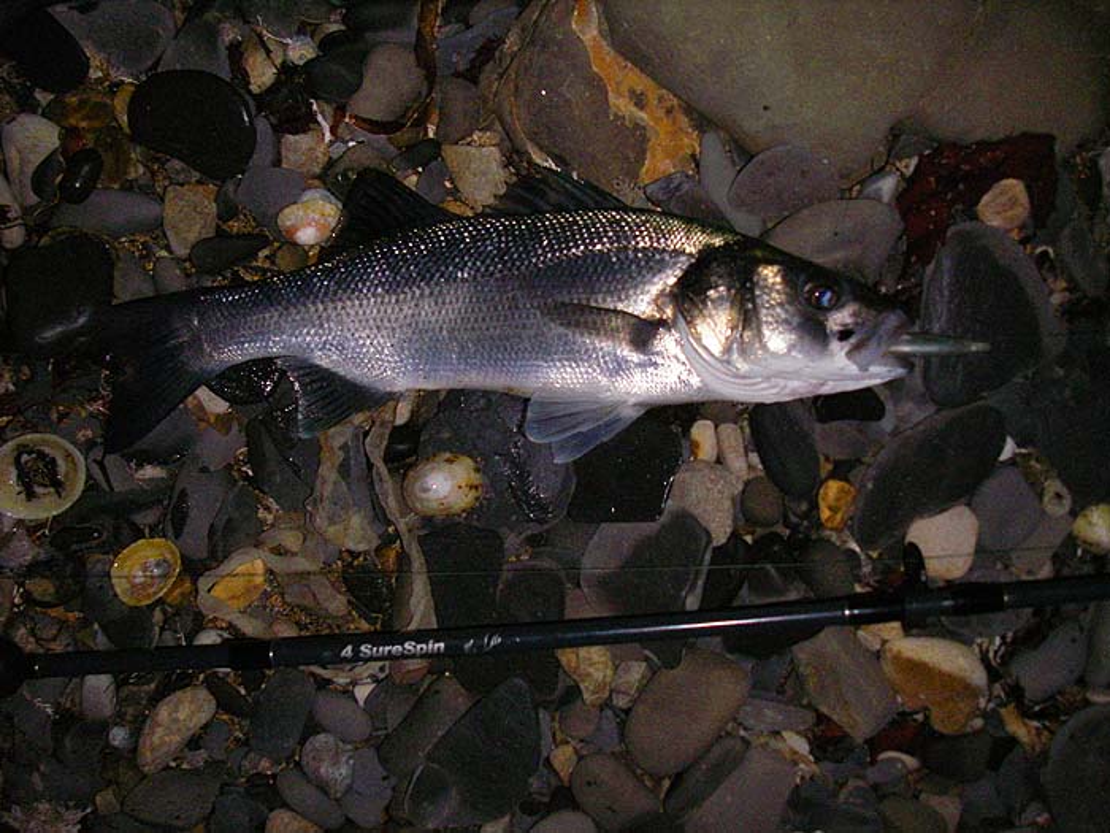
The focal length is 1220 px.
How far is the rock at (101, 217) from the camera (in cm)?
73.2
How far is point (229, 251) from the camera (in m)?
0.723
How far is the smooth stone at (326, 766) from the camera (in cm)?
66.4
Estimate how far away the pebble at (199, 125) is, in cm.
74.2
